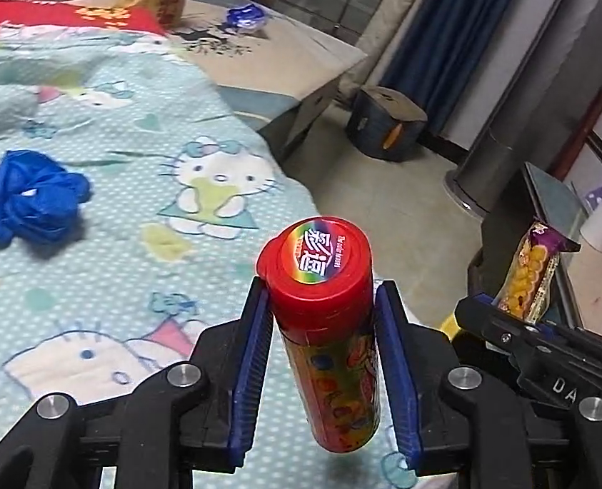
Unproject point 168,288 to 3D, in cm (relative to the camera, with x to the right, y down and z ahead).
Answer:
(-7.8, 2.7, 25.3)

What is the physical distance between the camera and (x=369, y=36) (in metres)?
1.877

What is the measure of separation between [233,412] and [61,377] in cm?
15.6

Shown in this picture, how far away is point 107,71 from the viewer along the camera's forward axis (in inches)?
15.42

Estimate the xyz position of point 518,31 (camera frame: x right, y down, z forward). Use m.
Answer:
(1.048, -1.001, 1.736)

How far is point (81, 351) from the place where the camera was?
19.9 centimetres

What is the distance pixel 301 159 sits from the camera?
1.618 metres

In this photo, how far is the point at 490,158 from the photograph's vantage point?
1749 mm

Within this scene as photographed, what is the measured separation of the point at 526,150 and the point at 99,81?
1.752m

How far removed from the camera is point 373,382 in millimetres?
139

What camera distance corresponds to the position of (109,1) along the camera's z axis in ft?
3.081

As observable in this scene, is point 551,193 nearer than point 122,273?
No

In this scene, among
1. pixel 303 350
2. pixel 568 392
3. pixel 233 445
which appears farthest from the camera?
pixel 568 392

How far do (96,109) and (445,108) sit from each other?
1950mm

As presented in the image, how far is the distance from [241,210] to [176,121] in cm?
11.5

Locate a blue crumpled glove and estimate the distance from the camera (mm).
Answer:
(32, 202), 225 mm

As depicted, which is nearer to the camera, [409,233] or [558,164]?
[409,233]

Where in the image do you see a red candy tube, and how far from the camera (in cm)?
[325,330], 11.1 cm

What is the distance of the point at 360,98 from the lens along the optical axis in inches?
72.64
